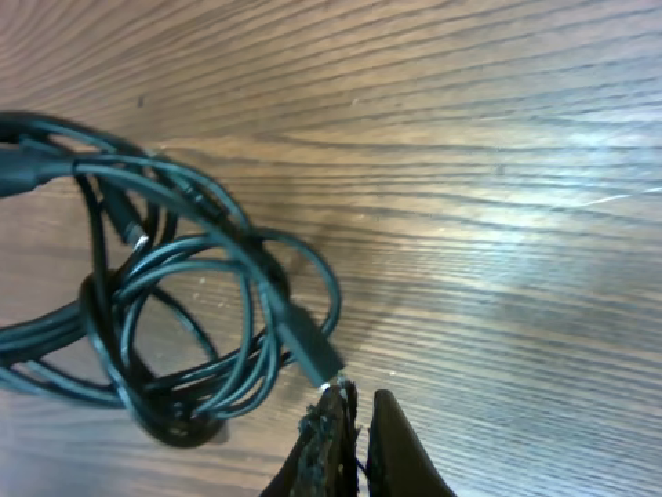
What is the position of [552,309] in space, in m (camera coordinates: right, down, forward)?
(0.091, 0.025, 0.176)

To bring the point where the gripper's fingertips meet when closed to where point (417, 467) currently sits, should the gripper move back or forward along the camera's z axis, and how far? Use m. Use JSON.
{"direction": "back", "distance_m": 0.034}

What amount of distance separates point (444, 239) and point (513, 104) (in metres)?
0.064

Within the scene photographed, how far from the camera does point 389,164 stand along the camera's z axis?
0.211 m

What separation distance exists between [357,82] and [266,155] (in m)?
0.064

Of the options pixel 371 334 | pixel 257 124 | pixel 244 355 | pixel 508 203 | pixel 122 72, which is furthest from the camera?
pixel 122 72

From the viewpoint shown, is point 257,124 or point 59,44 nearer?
point 257,124

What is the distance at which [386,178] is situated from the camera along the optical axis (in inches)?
8.35

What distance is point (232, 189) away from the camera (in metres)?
0.261

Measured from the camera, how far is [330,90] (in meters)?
0.226

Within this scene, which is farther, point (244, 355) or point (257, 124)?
point (257, 124)

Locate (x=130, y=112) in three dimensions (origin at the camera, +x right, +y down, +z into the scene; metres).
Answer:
(-0.131, -0.089, 0.304)

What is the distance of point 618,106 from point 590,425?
0.414 feet

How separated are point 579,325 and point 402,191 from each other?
95 millimetres

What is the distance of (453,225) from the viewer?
19.7 cm

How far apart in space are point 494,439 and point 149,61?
29.4 centimetres

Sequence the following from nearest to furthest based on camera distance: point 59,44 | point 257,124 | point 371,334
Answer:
point 371,334, point 257,124, point 59,44

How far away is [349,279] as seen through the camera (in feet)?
0.735

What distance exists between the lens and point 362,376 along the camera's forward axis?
22.3cm

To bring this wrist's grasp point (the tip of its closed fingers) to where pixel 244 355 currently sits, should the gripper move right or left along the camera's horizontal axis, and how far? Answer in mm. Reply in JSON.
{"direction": "left", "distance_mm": 37}

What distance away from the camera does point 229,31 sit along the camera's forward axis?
0.849 ft

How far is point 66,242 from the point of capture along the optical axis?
1.124 ft

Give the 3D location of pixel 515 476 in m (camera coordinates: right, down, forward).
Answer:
(0.079, 0.098, 0.186)

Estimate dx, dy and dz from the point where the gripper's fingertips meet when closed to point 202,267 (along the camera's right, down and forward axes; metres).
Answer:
(-0.052, -0.028, 0.065)

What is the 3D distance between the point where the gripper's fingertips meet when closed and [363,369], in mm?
130

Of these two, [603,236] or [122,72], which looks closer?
[603,236]
